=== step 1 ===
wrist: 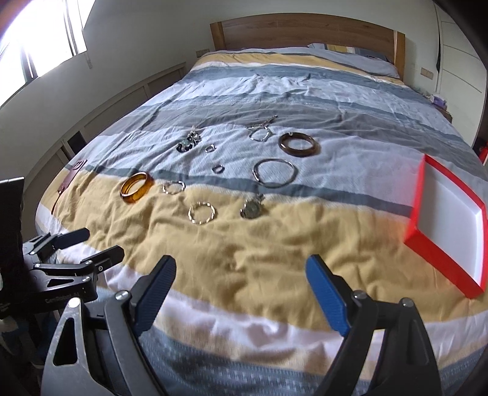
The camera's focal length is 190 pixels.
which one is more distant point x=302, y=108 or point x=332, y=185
point x=302, y=108
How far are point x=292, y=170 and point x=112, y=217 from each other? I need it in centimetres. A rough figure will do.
33
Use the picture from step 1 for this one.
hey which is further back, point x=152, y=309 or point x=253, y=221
point x=253, y=221
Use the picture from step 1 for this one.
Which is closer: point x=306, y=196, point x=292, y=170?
point x=306, y=196
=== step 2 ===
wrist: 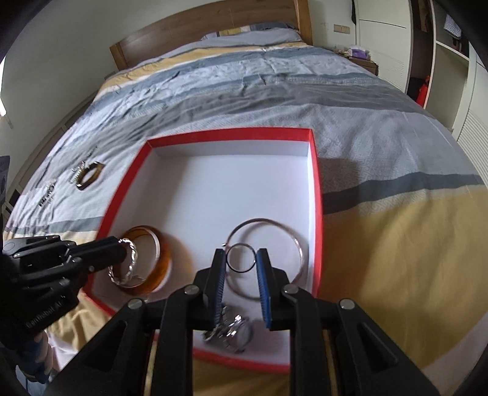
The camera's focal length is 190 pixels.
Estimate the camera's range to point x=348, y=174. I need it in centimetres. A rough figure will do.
17
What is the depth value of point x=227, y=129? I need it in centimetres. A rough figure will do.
19
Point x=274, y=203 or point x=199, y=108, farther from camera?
point x=199, y=108
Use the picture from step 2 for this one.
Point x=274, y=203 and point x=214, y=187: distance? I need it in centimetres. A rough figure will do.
7
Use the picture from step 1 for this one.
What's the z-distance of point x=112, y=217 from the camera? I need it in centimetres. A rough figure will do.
29
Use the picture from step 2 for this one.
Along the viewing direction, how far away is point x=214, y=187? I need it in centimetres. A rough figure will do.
20
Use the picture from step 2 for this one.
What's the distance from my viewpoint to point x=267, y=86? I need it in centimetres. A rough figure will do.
36
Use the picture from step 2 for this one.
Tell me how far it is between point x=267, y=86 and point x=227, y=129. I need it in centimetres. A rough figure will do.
26
